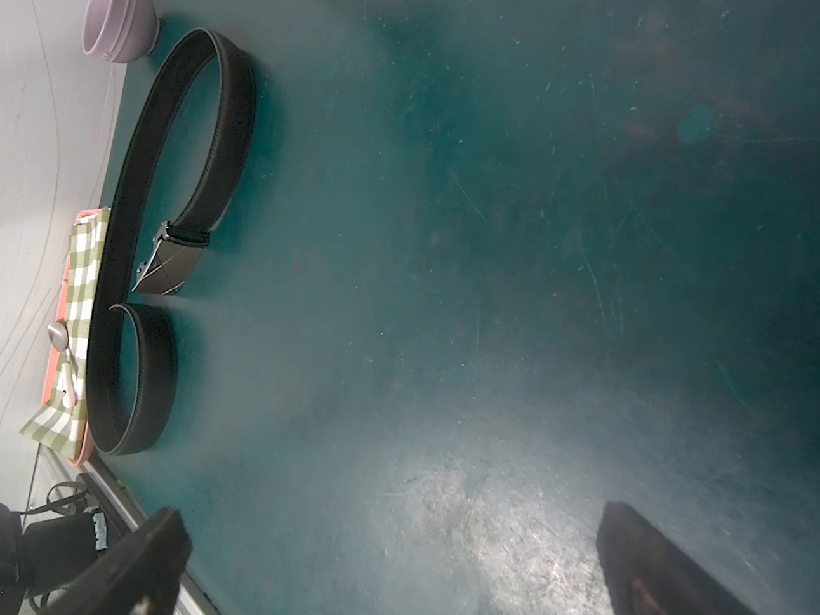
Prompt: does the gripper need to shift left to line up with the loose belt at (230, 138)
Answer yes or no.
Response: Yes

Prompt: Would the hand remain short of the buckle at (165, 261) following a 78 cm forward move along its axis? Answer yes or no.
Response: No

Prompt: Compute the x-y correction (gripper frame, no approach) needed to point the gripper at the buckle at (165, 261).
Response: 21.3 cm to the left and 7.2 cm down

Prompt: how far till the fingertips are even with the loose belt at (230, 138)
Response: 33.4 cm

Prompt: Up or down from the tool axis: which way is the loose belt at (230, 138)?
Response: Up

